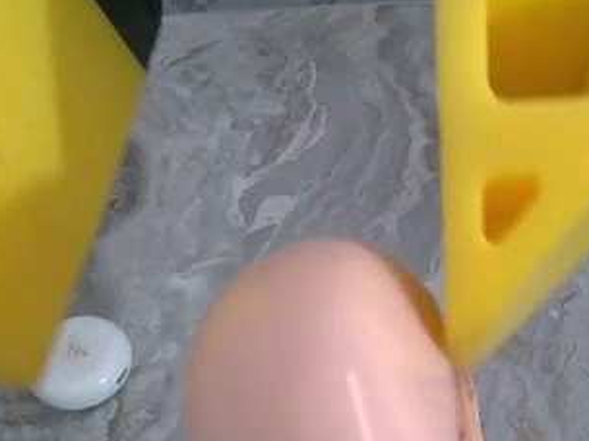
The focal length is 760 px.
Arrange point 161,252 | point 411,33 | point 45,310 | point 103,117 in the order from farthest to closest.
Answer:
point 411,33 → point 161,252 → point 103,117 → point 45,310

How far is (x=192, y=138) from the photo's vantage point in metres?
0.509

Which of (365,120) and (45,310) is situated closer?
(45,310)

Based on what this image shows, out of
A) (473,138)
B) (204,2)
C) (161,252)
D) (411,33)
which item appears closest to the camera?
(473,138)

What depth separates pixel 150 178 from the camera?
48.5cm

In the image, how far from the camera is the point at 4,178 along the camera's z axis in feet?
0.282

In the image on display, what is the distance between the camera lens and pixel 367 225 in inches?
17.07

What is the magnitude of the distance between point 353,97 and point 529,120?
1.526 ft

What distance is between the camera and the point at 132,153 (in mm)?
505

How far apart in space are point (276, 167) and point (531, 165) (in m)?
0.417

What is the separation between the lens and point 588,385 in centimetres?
34.1

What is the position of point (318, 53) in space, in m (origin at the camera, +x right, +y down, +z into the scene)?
(0.019, -0.120, 0.567)

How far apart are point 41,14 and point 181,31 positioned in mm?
523

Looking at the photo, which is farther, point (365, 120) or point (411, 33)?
point (411, 33)

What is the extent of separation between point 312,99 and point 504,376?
250 mm

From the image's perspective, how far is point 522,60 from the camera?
74mm

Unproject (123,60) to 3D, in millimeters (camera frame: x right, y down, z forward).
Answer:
(-26, -24, 123)

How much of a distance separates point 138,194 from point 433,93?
204 mm

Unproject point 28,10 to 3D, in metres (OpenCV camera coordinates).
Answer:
(-0.031, -0.024, 0.096)

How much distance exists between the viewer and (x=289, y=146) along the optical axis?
0.492 metres

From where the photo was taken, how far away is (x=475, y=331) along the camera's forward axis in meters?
0.065

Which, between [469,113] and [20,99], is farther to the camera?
[20,99]
